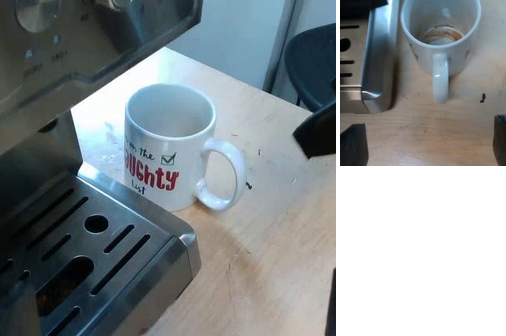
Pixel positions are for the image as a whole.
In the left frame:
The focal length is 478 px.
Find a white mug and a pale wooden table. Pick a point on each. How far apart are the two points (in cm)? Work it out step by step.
White mug: pixel (163, 158), depth ≈ 40.5 cm
Pale wooden table: pixel (281, 261), depth ≈ 43.4 cm
Gap in the image plane ≈ 14.0 cm
Depth gap = 43.4 − 40.5 = 2.9 cm
Total distance = √(gap in the image plane² + depth gap²) = √(14.0² + 2.9²) = 14.3 cm
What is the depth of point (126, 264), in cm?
34.8
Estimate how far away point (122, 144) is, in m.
0.52
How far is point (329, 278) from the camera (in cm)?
42.6
